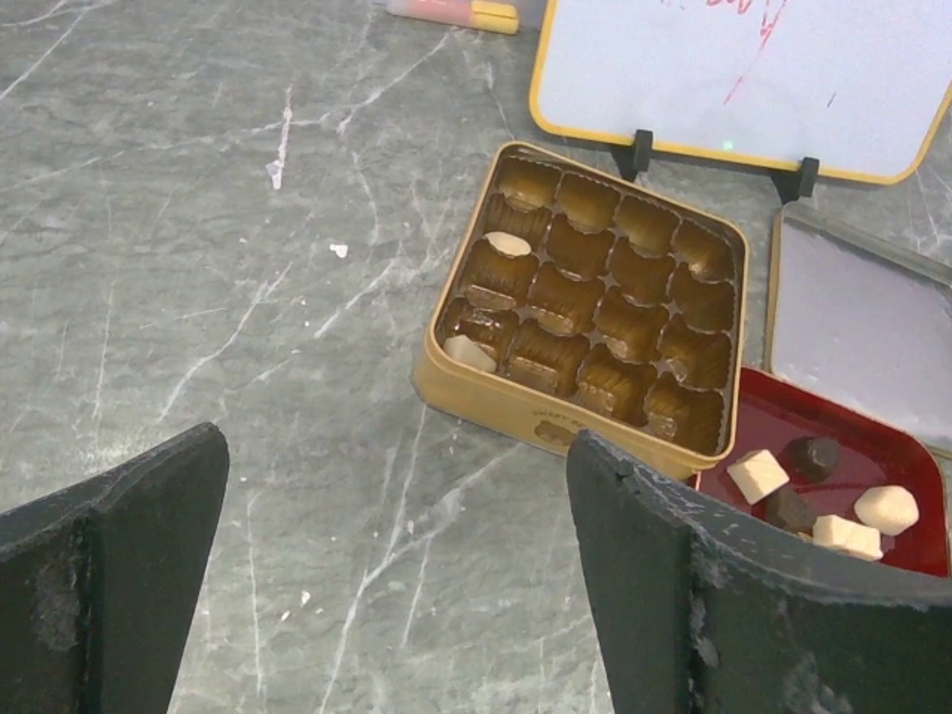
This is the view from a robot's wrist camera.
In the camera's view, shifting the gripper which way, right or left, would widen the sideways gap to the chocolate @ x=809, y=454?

Left

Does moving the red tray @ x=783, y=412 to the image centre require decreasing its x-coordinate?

Yes

